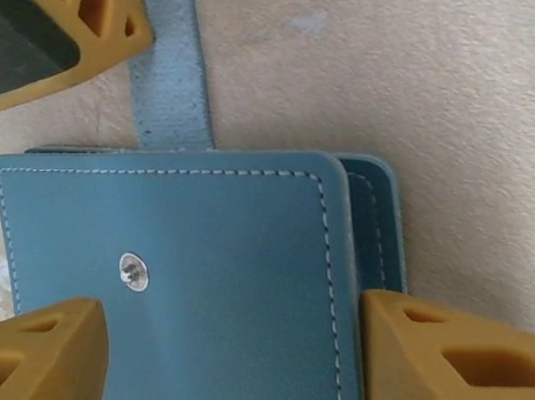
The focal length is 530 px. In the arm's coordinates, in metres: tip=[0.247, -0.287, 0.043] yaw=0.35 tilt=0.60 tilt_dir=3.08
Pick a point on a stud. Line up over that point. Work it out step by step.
Stud: pixel (132, 270)
Going straight down, the gripper lands at: (244, 299)
Offset right in the picture ≈ -0.029 m
Offset up in the picture ≈ -0.003 m
Picture right, in the arm's axes = (cos(yaw), sin(yaw)) = (cos(0.35), sin(0.35)) = (0.939, 0.343)
Picture up, in the arm's axes = (-sin(yaw), cos(yaw)) = (-0.343, 0.939)
Move = offset right * picture right + offset up * picture up = -0.029 * (0.939, 0.343) + (-0.003) * (-0.343, 0.939) = (-0.026, -0.013) m
Goal = tip + move = (0.247, -0.287) + (-0.026, -0.013) = (0.221, -0.300) m
Length of the move = sqrt((-0.026)^2 + (-0.013)^2) = 0.029 m
Lined up before the move (within 0.02 m)? 0.029 >= 0.02, so no
